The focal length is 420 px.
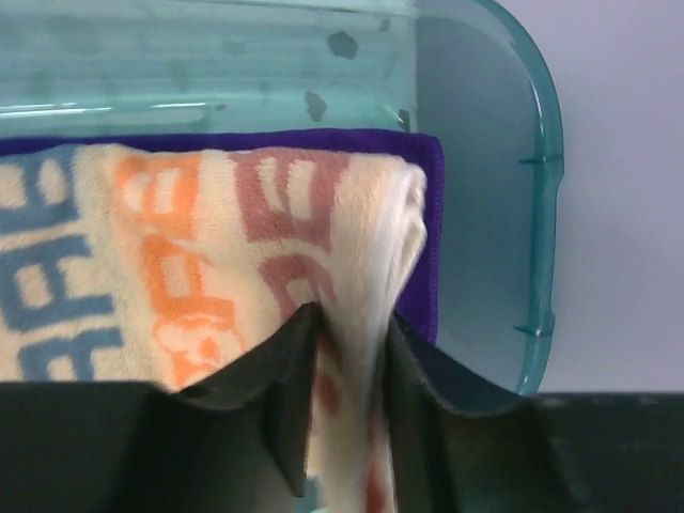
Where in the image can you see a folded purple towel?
(430, 214)

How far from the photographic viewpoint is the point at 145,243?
155 mm

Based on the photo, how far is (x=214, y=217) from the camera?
14.0cm

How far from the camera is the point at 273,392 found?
7.3 cm

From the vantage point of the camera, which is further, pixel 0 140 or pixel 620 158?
pixel 620 158

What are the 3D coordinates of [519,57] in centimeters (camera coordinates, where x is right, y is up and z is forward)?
(8.5, 10.4, 21.0)

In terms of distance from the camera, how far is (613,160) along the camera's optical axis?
8.29 inches

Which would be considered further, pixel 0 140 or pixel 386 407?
pixel 0 140

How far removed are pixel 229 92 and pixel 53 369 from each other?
152 millimetres

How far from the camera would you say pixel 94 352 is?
16.6cm

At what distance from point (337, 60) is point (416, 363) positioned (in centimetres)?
20.6

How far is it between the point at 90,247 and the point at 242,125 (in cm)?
10.3

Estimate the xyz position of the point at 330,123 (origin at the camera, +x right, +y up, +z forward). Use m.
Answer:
(-0.012, 0.082, 0.246)

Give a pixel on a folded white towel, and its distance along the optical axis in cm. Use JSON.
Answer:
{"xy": [214, 245], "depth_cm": 14.4}

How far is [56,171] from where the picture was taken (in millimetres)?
152

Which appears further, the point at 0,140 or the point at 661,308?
the point at 661,308

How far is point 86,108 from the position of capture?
0.192m

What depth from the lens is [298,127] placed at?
23.8 centimetres

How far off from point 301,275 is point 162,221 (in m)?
0.053
